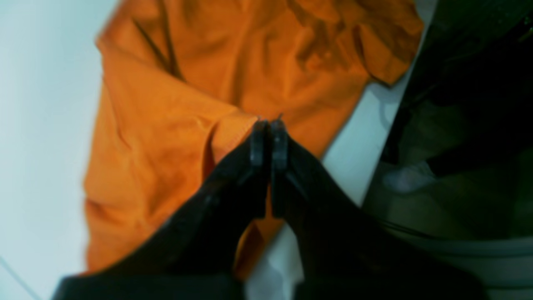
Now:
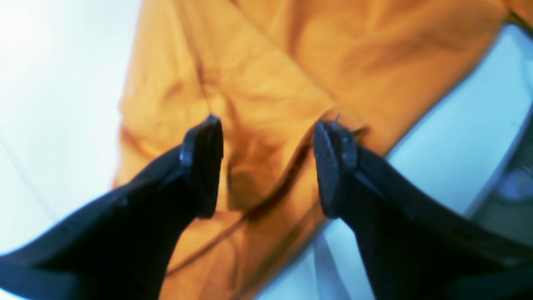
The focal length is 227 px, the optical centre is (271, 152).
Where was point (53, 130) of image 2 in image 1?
[11, 208]
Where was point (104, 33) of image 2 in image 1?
[57, 109]
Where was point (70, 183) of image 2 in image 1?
[42, 257]
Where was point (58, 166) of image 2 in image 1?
[24, 242]
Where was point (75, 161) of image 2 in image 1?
[44, 234]
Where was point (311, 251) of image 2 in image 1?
[274, 257]
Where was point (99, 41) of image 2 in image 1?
[52, 116]
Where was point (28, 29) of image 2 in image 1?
out of view
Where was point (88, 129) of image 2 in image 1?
[54, 201]
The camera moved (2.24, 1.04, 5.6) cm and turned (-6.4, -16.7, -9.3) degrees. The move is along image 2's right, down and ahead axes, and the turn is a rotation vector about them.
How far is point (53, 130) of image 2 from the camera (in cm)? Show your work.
Match in image 1: (11, 208)
Lens distortion: too large to triangulate
Depth by eye ≈ 18.2 cm
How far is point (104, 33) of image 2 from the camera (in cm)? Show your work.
Match in image 1: (57, 109)
Lens distortion: small
With the camera's turn undone = (57, 109) rotated by (6.4, 16.7, 9.3) degrees = (162, 68)
Parallax in x = 162 - 104 = 58 px
Pixels from centre = 162 - 271 = -109 px
Depth = (focal length · move right - pixels from centre · move ahead) / parallax = (227 · 2.24 - (-109) · 5.6) / 58 = (508.48 - (-610.4)) / 58 = 1118.88 / 58 = 19.3 cm
